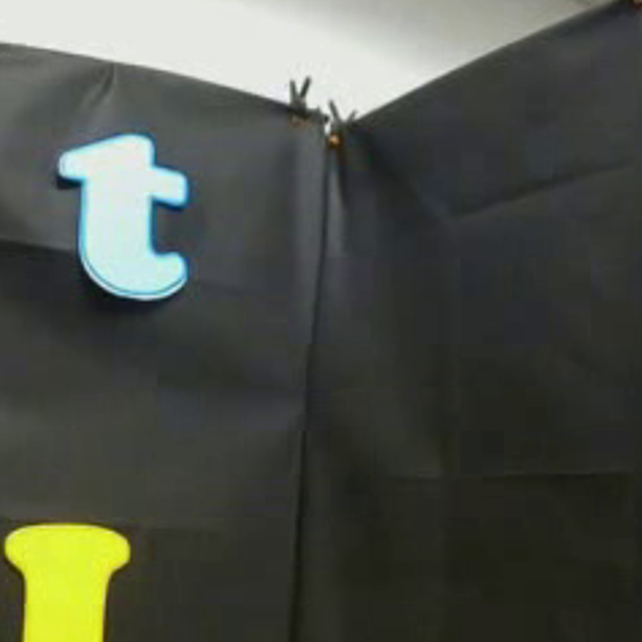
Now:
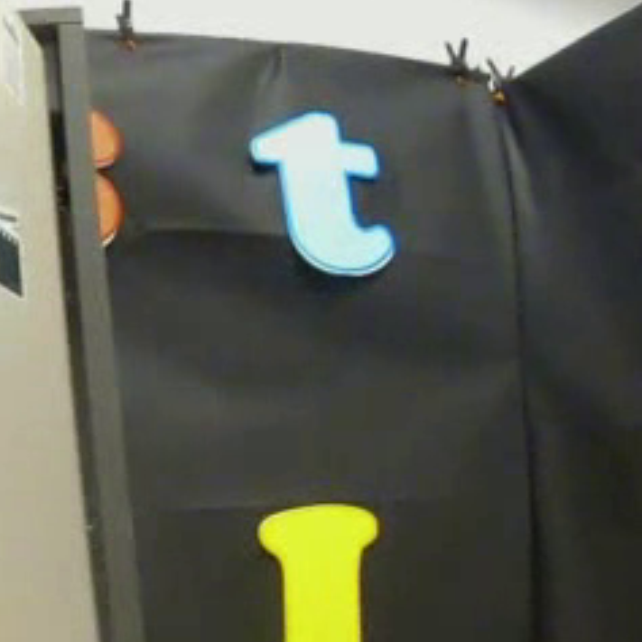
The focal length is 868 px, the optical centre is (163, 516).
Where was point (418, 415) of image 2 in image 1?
[189, 446]
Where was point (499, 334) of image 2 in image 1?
[286, 373]
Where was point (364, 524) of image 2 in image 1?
[115, 547]
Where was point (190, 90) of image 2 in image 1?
[12, 100]
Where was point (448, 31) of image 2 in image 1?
[294, 68]
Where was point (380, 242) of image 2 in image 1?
[173, 269]
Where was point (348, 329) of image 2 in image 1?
[129, 352]
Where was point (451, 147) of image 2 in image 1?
[271, 184]
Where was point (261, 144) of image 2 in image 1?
[70, 160]
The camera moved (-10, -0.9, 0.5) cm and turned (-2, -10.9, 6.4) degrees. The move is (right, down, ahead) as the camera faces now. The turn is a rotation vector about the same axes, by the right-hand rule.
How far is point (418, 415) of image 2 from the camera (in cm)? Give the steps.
Same point in image 1: (189, 446)
Lens distortion: too large to triangulate
Estimated depth ≈ 102.9 cm
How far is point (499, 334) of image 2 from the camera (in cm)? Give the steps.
Same point in image 1: (286, 373)
Lens distortion: too large to triangulate
Estimated depth ≈ 105.3 cm
